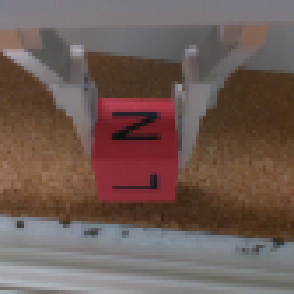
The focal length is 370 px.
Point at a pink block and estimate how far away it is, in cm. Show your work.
Location: (138, 145)
Edge pixels: (92, 150), (176, 150)
Size in pixels = 176 − 92 = 84 px
True size ≈ 3.7 cm
Distance from the camera = focal length × true size / size in pixels = 370 × 3.7 / 84 = 16.3 cm
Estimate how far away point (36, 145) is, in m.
0.237
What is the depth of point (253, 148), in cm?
26.3
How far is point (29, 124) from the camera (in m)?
0.262
